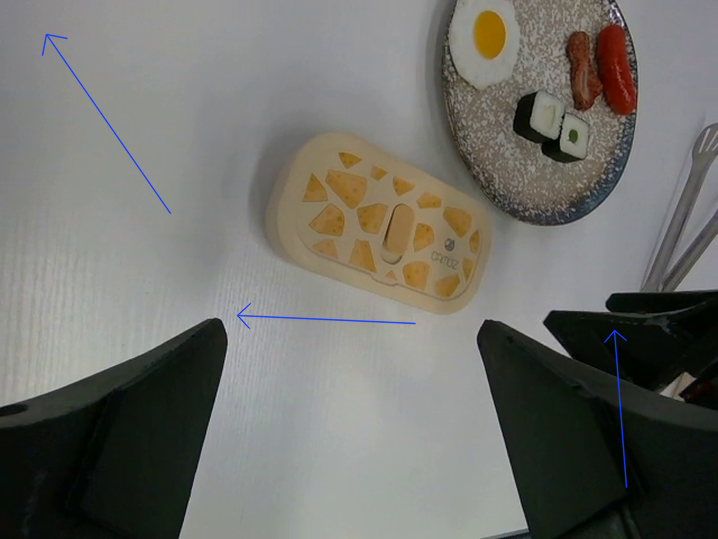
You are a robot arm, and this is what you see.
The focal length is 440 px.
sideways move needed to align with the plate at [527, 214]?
Right by 168 millimeters
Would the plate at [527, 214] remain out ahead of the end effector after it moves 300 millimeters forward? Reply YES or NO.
NO
